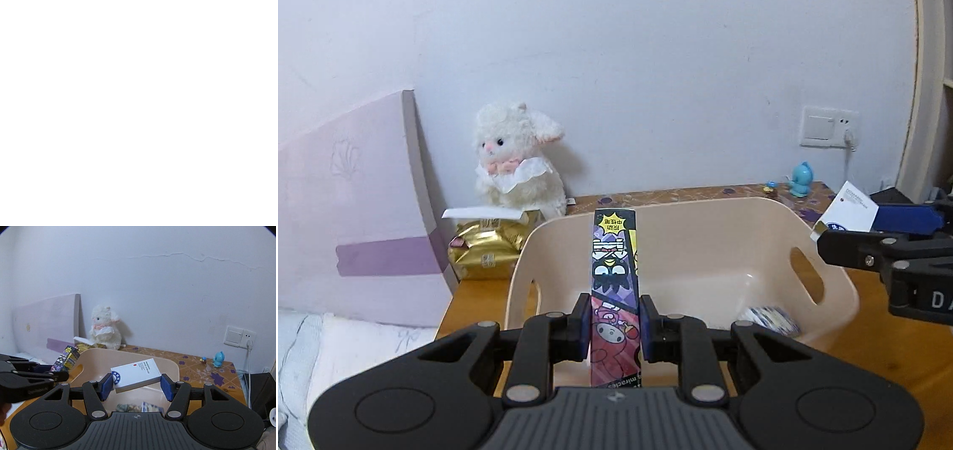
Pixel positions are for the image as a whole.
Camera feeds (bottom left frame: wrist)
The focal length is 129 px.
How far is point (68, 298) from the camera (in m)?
0.660
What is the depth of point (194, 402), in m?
0.335
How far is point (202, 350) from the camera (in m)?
0.570
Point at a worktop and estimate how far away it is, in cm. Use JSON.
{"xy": [198, 370], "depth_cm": 49.1}
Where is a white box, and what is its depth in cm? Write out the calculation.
Pixel: (136, 375)
Edges: (133, 362), (139, 387)
Size in the image = √((139 − 133)² + (387 − 362)²) = 26 px
Actual size ≈ 3.1 cm
Distance = focal length × actual size ÷ size in the image = 129 × 3.1 ÷ 26 = 15.4 cm
